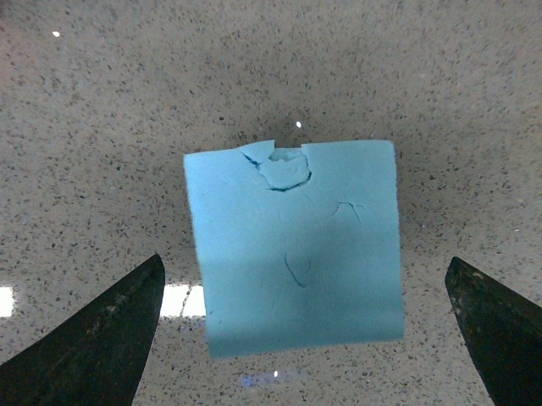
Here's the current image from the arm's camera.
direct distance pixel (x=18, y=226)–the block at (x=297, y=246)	194 millimetres
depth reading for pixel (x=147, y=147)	210 millimetres
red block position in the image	red block not visible
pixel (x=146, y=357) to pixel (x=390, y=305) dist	68 millimetres
